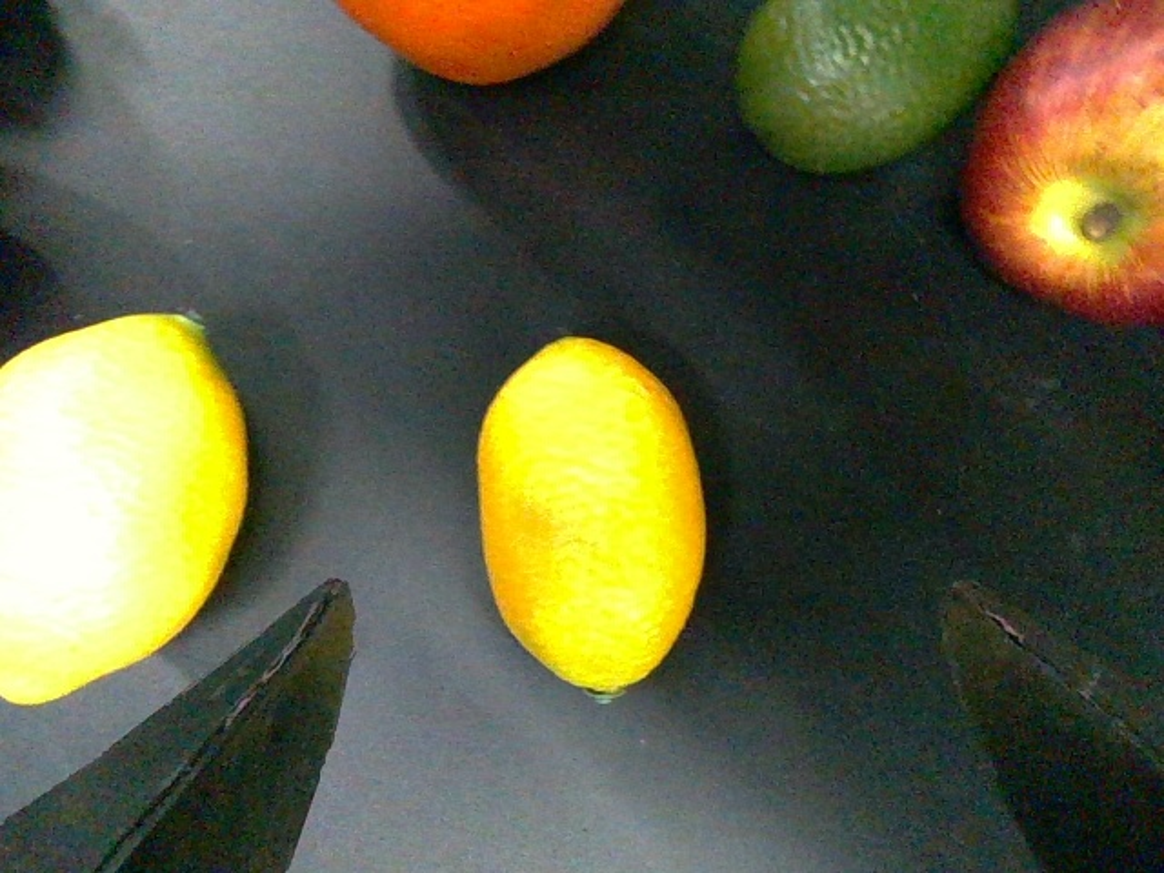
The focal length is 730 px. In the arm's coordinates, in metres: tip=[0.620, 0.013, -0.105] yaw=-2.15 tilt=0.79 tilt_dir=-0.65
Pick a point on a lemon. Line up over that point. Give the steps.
Lemon: pixel (593, 515)
Where the gripper would land: (600, 618)
Error right in the image: about -0.002 m
Error up in the image: about 0.021 m
Image right, in the arm's axes = (cos(yaw), sin(yaw)) = (cos(-2.15), sin(-2.15)) = (-0.547, -0.837)
Image up, in the arm's axes = (-sin(yaw), cos(yaw)) = (0.837, -0.547)
Move = error right * image right + error up * image up = -0.002 * (-0.547, -0.837) + 0.021 * (0.837, -0.547) = (0.019, -0.010) m
Target = tip + move = (0.620, 0.013) + (0.019, -0.010) = (0.639, 0.003) m
Length of the move = sqrt(0.019^2 + (-0.010)^2) = 0.021 m
Already lined up (within 0.02 m)? 0.021 >= 0.02, so no
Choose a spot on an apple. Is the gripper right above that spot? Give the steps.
Apple: pixel (1073, 162)
Where the gripper would land: (600, 618)
Error right in the image: about 0.102 m
Error up in the image: about 0.099 m
Image right, in the arm's axes = (cos(yaw), sin(yaw)) = (cos(-2.15), sin(-2.15)) = (-0.547, -0.837)
Image up, in the arm's axes = (-sin(yaw), cos(yaw)) = (0.837, -0.547)
Move = error right * image right + error up * image up = 0.102 * (-0.547, -0.837) + 0.099 * (0.837, -0.547) = (0.027, -0.140) m
Target = tip + move = (0.620, 0.013) + (0.027, -0.140) = (0.647, -0.127) m
Length of the move = sqrt(0.027^2 + (-0.140)^2) = 0.143 m
Lined up (within 0.02 m)? 0.143 >= 0.02, so no
